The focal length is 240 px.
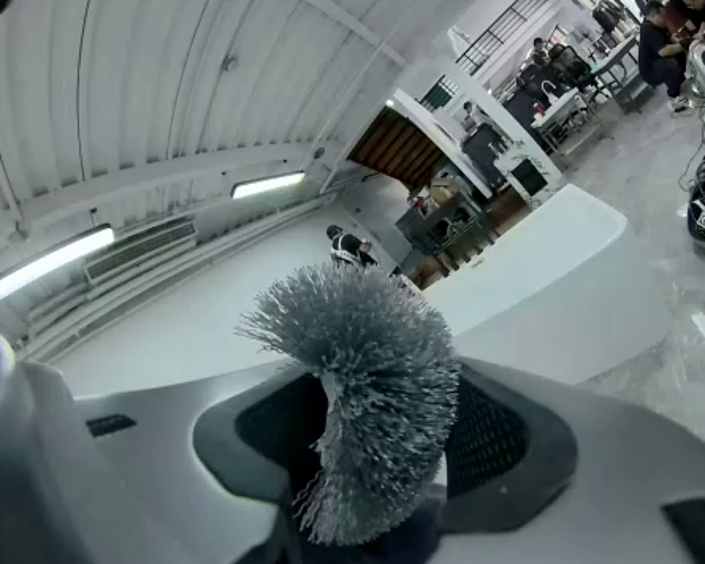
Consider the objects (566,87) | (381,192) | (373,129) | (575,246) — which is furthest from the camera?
(381,192)

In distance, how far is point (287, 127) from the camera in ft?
8.111

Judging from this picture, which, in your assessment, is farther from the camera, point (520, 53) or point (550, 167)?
point (520, 53)

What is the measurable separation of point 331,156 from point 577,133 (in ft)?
12.215

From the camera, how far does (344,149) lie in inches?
137.72

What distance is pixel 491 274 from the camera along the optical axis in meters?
1.085

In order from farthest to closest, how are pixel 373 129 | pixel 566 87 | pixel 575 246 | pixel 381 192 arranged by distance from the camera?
pixel 381 192 > pixel 373 129 > pixel 566 87 > pixel 575 246

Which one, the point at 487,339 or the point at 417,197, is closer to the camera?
the point at 487,339

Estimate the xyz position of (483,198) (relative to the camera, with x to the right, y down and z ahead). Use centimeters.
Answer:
(199.5, -122.3, 314.2)

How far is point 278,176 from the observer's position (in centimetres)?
264.8

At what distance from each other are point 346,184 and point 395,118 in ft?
5.700

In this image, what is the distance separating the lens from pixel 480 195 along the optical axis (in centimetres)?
317.4

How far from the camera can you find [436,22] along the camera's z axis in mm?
1919

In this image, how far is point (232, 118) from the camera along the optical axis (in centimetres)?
181.6

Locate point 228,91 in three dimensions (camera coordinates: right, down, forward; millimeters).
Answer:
(-1102, -1528, 1530)

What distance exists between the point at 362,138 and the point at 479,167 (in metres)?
2.162

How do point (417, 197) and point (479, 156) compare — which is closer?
point (479, 156)

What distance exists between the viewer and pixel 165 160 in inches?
64.90

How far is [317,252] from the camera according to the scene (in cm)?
412.5

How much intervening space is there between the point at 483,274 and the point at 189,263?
9.659 ft

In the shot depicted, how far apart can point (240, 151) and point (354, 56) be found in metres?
1.687

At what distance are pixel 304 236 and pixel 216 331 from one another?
210.7 cm

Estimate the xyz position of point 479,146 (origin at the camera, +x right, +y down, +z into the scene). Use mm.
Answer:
(1784, -1886, 2735)
